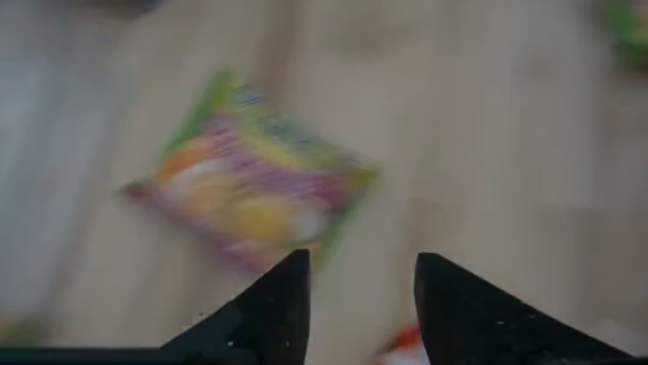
<question>Report the point-to-point distance between pixel x=328, y=194 and pixel x=162, y=305. (Unit: cm) Round it.</question>
<answer>13 centimeters</answer>
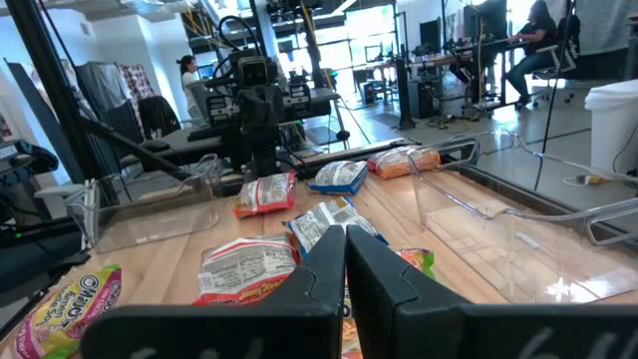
<question>Report the point-to-point distance between pixel x=506, y=87 and pixel x=417, y=100. (Unit: cm) Round it.</question>
<answer>114 centimeters</answer>
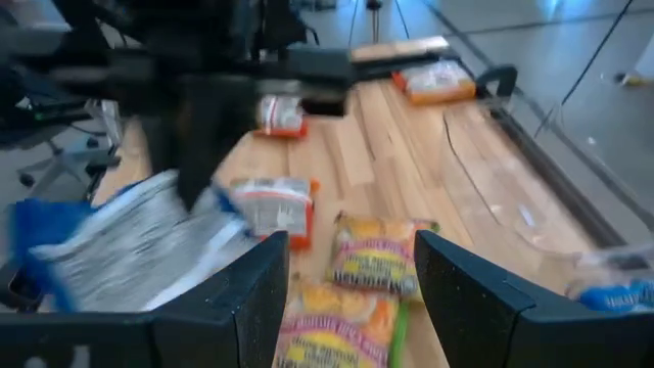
<question>Report the point-to-point distance between pixel x=154, y=137 and pixel x=267, y=286. (Unit: cm) Round it.</question>
<answer>15 centimeters</answer>
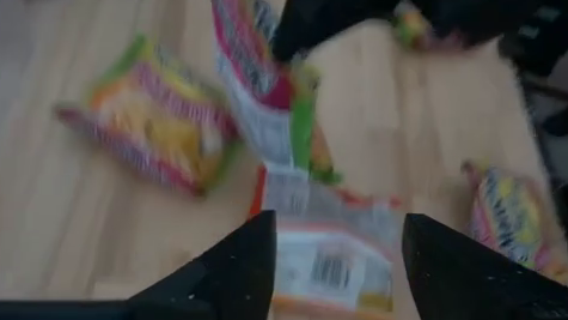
<question>Report the point-to-point distance between pixel x=383, y=60 and pixel x=261, y=255. (Unit: cm) Round it.</question>
<answer>45 centimeters</answer>
